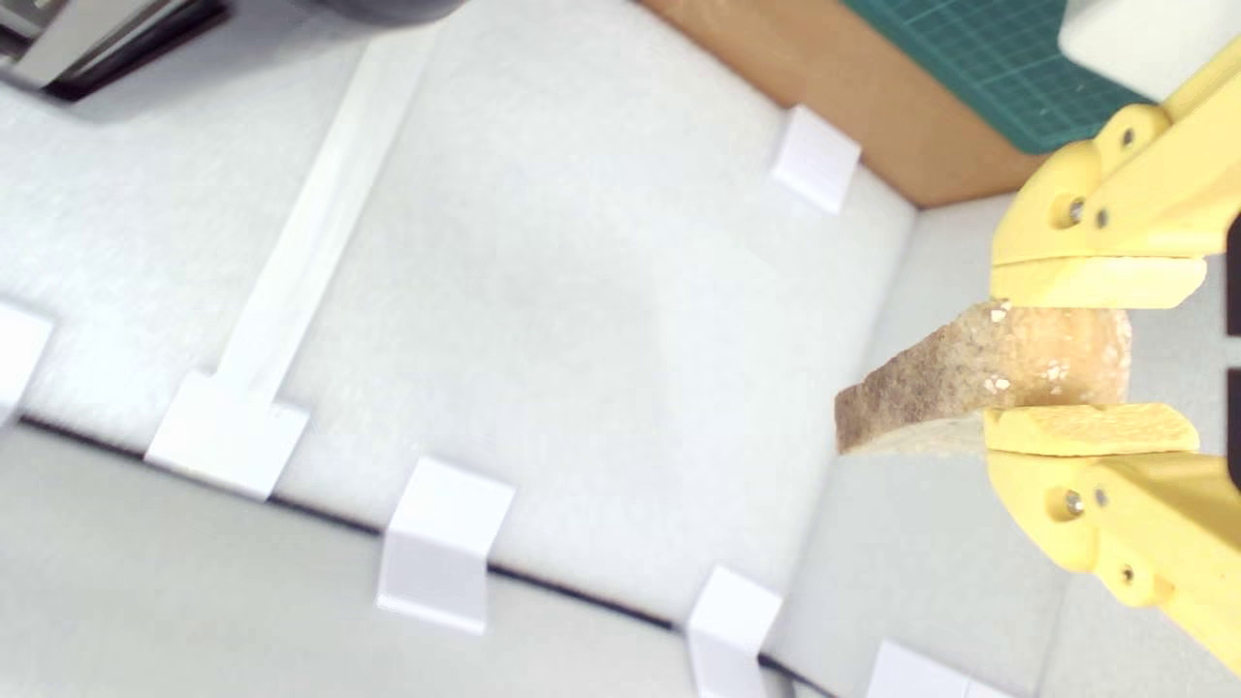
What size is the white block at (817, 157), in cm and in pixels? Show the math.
Physical size ~ 6.3 cm
Opposite edges: (796, 191), (835, 128)
Size in pixels = sqrt((835 - 796)**2 + (191 - 128)**2) = 74 px
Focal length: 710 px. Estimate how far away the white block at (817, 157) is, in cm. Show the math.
Depth = focal length * physical size / size in pixels = 710 * 6.3 / 74 = 60.4 cm
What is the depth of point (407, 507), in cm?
48.2
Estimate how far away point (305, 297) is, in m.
0.45
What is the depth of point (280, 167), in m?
0.44
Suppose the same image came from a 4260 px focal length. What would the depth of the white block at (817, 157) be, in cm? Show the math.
Depth = focal length * physical size / size in pixels = 4260 * 6.3 / 74 = 362.7 cm
